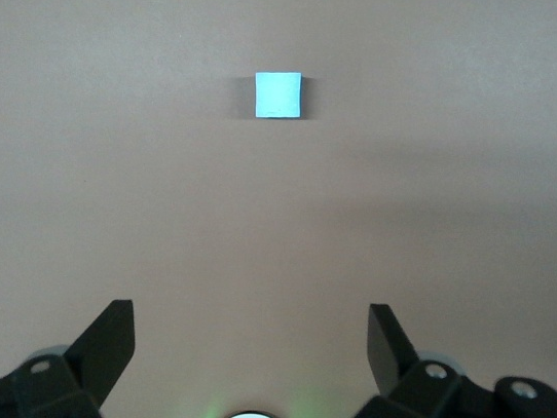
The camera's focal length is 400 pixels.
gripper centering move for the blue block	1.0 centimeters to the right; 14.5 centimeters up
lens-to-blue block distance	53.1 centimeters
